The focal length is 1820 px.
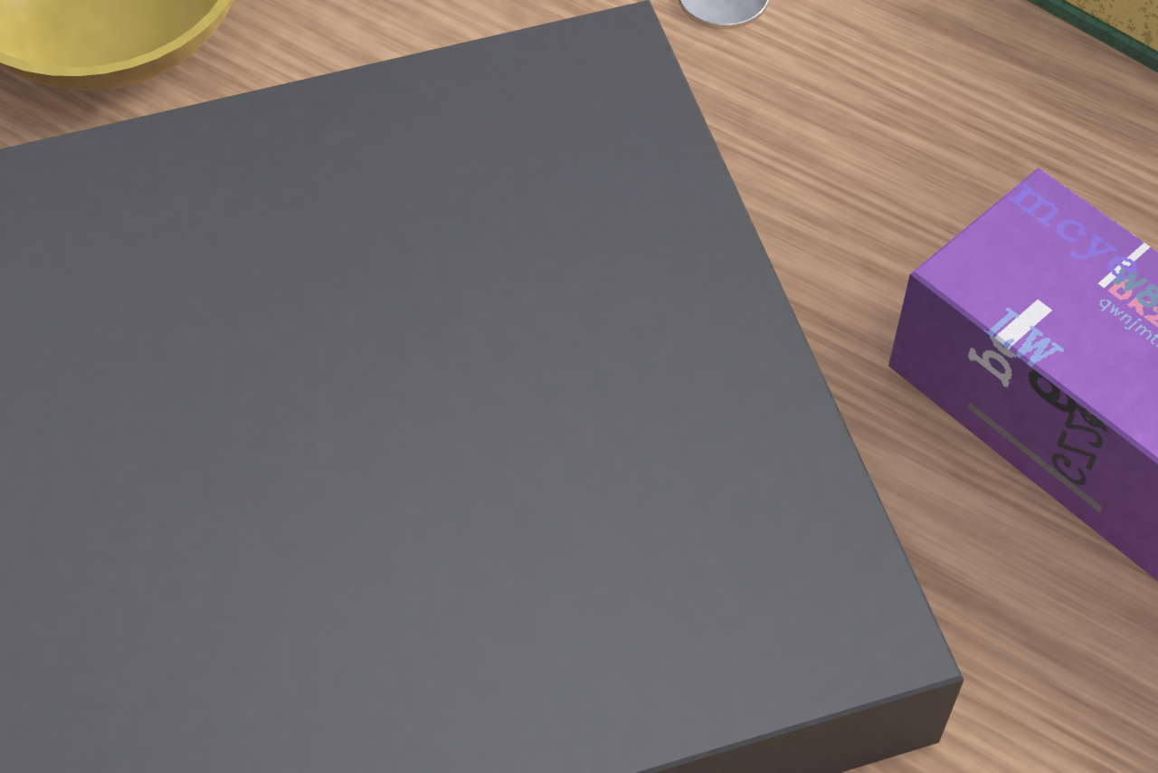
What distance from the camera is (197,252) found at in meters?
0.421

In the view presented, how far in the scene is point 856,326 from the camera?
0.449 m

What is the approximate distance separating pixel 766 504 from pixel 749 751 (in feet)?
0.176

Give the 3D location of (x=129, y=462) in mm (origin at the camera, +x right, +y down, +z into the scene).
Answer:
(-96, 16, 389)

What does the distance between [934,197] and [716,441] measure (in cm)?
11.8

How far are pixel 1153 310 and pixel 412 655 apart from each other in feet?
0.592

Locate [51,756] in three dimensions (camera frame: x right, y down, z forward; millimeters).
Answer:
(-103, 72, 353)

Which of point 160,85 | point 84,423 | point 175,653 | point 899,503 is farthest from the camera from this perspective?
point 160,85

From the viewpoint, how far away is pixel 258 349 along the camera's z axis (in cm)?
40.5

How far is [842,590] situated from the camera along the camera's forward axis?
37.1cm

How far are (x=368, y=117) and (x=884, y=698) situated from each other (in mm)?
190

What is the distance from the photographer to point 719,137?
1.585 feet

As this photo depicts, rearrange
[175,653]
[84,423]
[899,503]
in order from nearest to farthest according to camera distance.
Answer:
1. [175,653]
2. [84,423]
3. [899,503]

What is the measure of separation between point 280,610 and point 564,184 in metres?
0.126

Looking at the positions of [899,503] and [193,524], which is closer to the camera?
[193,524]

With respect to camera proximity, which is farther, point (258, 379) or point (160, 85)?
point (160, 85)

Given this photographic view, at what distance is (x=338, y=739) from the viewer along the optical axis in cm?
35.4

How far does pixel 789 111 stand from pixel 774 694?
0.188 m

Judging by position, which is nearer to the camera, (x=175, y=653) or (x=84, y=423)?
(x=175, y=653)

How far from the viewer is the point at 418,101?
44.6 cm

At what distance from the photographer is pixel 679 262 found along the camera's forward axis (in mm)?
418

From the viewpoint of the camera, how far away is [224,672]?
0.362m

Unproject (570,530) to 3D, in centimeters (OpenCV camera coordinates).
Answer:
(-0.2, 3.0, 37.9)
